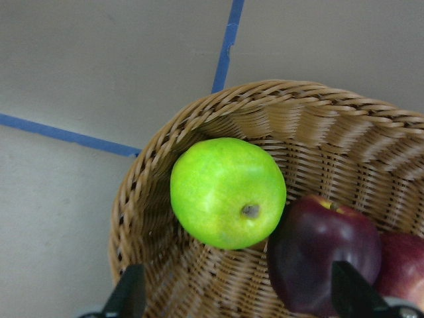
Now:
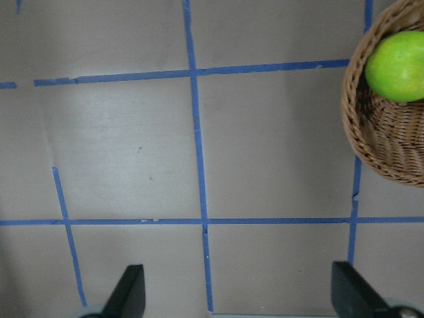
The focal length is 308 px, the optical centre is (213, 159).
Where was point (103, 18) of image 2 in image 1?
out of view
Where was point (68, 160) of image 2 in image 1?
out of view
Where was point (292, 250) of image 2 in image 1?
out of view
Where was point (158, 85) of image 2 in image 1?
out of view
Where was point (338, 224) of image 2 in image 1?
out of view
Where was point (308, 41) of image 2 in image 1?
[124, 115]
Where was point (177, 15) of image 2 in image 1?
out of view
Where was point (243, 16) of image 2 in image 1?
[43, 53]
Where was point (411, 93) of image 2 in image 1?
[214, 236]
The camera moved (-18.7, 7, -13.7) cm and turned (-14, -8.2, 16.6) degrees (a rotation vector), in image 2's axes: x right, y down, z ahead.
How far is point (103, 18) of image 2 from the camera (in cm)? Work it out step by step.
Match in image 1: out of view, so can't triangulate
Depth by eye ≈ 43.1 cm
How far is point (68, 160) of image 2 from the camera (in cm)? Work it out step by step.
Match in image 1: out of view, so can't triangulate
Depth by eye ≈ 50.5 cm
